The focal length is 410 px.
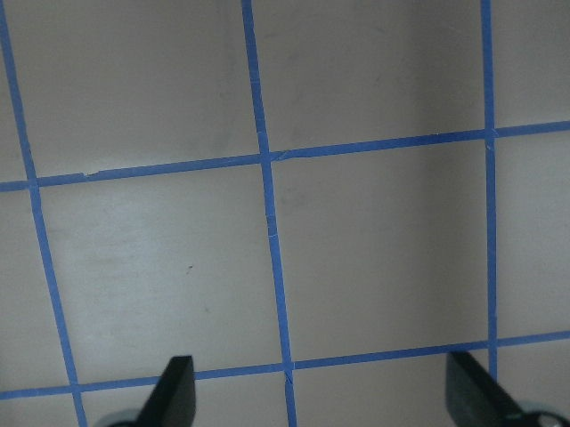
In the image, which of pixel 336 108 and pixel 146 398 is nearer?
pixel 336 108

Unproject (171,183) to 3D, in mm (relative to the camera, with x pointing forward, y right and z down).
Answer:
(441, -123, -32)

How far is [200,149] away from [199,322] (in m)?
0.194

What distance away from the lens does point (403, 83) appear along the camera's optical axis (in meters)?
0.429

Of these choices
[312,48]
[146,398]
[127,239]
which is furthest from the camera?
[146,398]

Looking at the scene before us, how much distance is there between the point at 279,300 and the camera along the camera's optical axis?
1.530 ft

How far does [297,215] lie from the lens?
1.478ft

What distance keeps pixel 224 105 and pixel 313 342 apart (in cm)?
28.1

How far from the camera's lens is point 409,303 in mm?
471

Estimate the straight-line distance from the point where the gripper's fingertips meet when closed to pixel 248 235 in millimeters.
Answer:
299

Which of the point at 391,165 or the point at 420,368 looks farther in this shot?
the point at 420,368

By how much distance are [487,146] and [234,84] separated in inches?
10.84

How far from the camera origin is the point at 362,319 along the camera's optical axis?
0.473m

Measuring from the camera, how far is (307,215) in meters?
0.451

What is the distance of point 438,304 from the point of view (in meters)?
0.472

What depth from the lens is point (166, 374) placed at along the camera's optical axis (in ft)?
0.423

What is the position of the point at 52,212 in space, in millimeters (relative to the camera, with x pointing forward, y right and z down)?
(442, -251, -1)

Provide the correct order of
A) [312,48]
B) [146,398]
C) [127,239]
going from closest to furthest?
[312,48], [127,239], [146,398]

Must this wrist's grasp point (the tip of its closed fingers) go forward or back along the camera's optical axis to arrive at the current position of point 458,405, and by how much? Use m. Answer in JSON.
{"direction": "back", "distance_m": 0.025}

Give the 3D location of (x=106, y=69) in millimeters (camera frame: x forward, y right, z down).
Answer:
(419, -183, -146)

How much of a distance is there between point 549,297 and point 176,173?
1.452ft

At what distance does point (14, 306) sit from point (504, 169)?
559 mm

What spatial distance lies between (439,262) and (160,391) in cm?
40.1

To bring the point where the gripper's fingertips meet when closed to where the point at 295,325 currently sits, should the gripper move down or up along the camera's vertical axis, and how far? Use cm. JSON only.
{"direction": "down", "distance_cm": 7.0}

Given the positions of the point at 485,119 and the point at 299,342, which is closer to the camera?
the point at 485,119

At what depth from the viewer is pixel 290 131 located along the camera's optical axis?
0.435 meters

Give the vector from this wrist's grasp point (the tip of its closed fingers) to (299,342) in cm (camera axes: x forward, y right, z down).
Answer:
(31.5, 0.3, 9.0)
